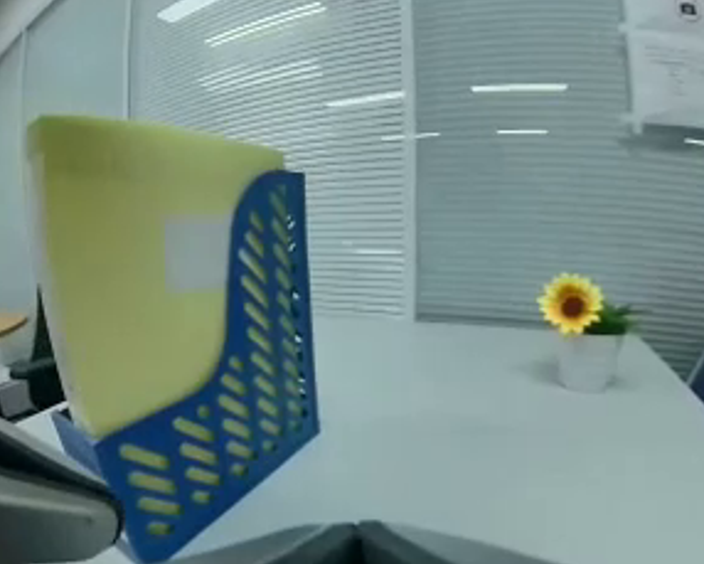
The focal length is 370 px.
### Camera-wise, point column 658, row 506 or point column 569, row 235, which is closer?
point column 658, row 506

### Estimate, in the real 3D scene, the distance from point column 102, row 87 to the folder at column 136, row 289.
1.674 meters

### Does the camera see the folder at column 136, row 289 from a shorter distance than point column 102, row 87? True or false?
true

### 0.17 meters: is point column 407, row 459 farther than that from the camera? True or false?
true

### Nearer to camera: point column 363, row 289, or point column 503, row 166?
point column 503, row 166

